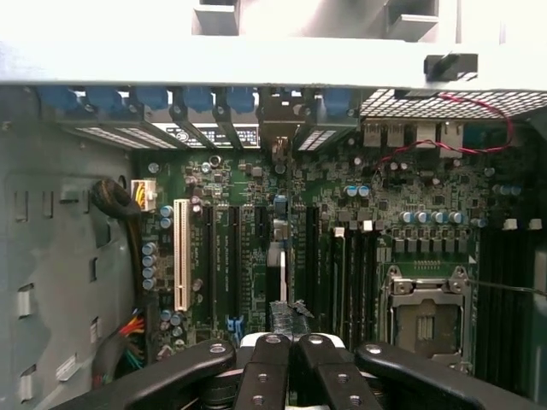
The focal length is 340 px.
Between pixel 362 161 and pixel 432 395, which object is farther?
pixel 362 161

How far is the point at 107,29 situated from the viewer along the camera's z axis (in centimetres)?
27.2

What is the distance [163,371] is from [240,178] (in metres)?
0.192

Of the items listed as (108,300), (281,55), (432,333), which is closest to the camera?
(281,55)

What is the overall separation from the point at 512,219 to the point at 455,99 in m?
0.150

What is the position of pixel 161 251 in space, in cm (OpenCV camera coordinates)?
(-8.9, 3.4, 26.7)

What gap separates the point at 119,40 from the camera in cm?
11.4

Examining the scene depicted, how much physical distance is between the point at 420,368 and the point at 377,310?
19.1cm

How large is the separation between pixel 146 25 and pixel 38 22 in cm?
8.5

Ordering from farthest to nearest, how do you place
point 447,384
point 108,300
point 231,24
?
point 231,24 → point 108,300 → point 447,384

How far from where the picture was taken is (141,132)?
7.29 inches

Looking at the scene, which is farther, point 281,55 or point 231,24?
point 231,24

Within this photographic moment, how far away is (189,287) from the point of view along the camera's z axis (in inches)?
10.41

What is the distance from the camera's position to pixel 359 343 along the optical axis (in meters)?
0.273

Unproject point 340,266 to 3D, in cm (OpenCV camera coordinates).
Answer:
(5.0, 4.2, 24.6)

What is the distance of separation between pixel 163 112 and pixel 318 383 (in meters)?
0.134

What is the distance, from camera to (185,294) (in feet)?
0.841

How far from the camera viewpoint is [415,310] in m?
0.273

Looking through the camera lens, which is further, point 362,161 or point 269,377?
point 362,161

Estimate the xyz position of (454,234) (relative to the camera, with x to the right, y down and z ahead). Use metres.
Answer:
(0.148, 0.021, 0.273)

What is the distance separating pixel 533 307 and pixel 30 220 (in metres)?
0.360

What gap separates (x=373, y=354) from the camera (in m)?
0.099

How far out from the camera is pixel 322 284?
27.1 cm
